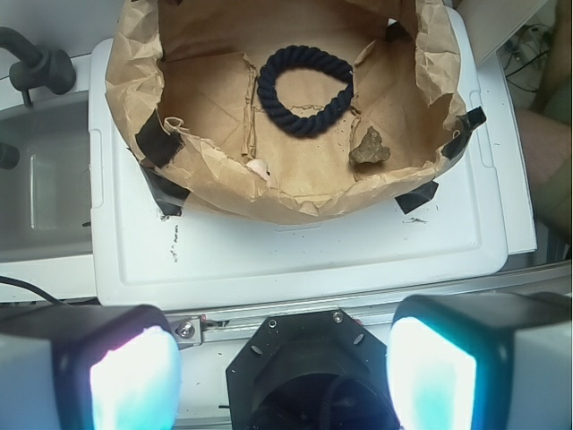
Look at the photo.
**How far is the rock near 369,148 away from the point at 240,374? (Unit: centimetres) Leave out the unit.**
23.2

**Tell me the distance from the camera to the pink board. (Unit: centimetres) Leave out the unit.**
Not in frame.

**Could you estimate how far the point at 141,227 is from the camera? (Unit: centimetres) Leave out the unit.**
28.7

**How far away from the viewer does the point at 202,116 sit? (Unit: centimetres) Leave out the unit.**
29.4

